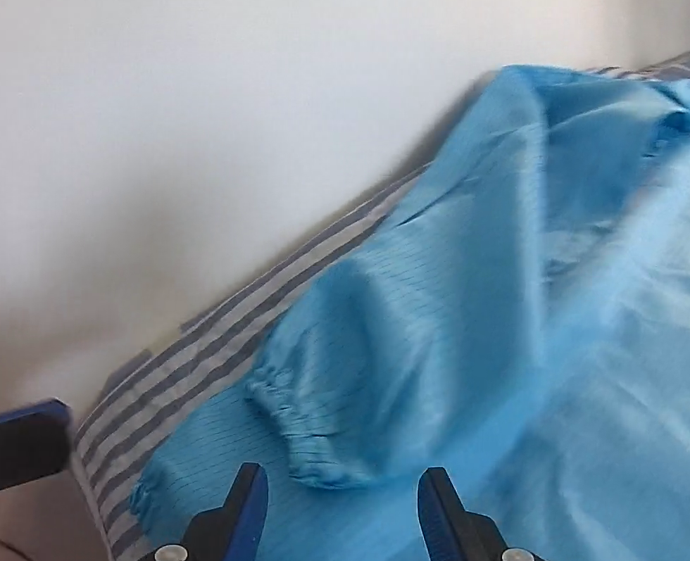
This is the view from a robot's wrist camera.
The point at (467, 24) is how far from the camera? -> 378 mm
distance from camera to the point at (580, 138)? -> 271 mm
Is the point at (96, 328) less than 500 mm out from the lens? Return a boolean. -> True
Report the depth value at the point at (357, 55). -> 343 mm
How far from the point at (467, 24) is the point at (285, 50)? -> 199 mm
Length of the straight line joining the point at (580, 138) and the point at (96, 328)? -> 409 mm
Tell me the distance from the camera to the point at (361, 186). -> 402 mm
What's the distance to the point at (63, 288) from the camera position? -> 294 mm
